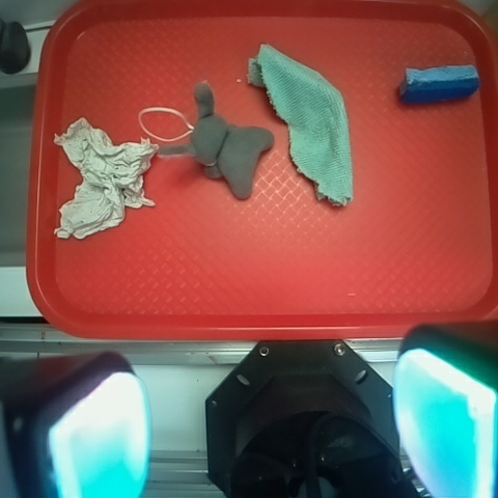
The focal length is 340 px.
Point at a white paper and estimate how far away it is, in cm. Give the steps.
Pixel: (101, 180)
Endpoints: (105, 132), (105, 229)
Span in pixels = 229 − 132 = 97 px
True span ≈ 7.9 cm
Depth = focal length × true span ÷ span in pixels = 340 × 7.9 ÷ 97 = 27.7 cm
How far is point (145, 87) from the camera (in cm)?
28.4
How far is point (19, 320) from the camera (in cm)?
27.7
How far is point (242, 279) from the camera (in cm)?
27.7
